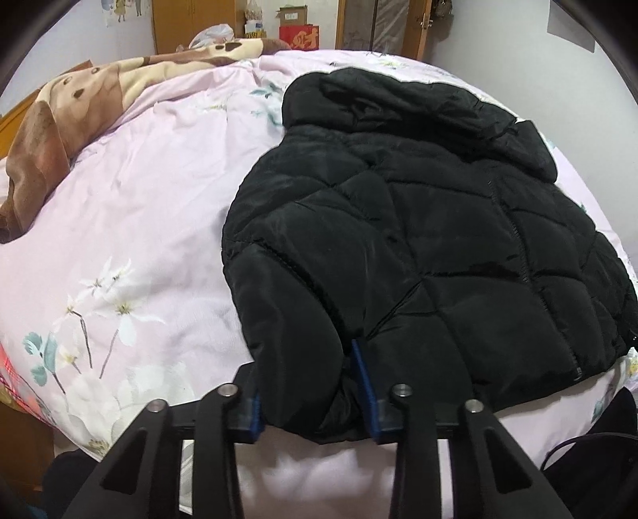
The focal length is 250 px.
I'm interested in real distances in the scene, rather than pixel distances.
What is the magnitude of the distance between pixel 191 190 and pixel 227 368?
200 mm

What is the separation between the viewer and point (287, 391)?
8.2 centimetres

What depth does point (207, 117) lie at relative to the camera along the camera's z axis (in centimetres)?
34.0

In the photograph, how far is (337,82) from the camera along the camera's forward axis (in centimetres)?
26.6

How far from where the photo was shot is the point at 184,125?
33.7 cm

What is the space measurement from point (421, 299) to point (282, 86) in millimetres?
515

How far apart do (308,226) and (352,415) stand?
9.3 centimetres

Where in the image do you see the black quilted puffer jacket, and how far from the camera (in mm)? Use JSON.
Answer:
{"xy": [418, 246], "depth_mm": 162}

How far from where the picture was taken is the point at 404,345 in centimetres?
12.2

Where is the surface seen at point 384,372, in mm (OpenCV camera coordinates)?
(26, 35, 86)

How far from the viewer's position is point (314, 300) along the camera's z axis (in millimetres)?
104

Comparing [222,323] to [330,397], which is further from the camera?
[222,323]

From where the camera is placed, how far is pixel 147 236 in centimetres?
18.9

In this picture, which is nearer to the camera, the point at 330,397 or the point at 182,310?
the point at 330,397

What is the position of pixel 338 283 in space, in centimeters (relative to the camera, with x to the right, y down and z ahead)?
(1.0, 0.2, 11.3)

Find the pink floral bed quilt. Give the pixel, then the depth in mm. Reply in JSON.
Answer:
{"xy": [139, 246], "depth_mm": 181}

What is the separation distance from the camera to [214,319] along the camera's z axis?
0.150 m

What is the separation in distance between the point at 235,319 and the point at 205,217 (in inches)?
3.87

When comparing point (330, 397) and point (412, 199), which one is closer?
point (330, 397)
